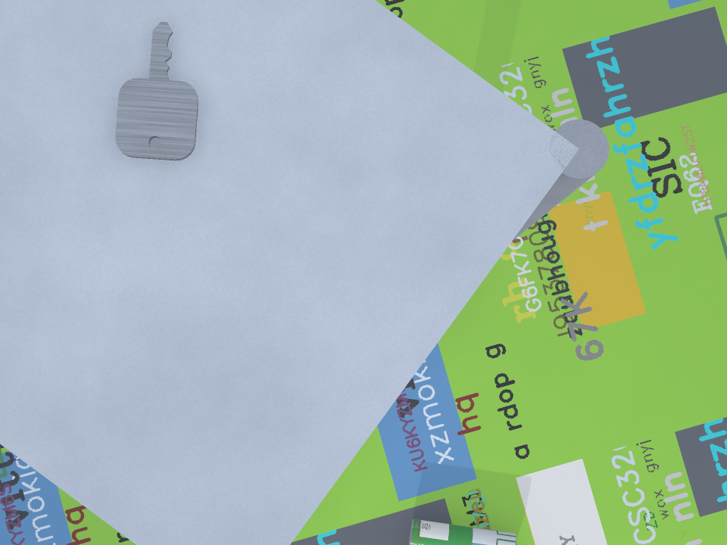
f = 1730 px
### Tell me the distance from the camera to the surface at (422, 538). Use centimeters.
114.9 centimetres

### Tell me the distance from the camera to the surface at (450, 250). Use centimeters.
57.3 centimetres

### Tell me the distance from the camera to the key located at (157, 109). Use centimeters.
57.1 centimetres

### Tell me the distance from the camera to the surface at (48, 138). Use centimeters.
57.3 centimetres

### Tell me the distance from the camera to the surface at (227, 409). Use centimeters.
56.8 centimetres

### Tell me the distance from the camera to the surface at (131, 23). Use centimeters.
57.6 centimetres

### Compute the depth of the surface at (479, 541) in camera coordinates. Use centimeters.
115.0 centimetres

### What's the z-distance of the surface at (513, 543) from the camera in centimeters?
115.1 centimetres

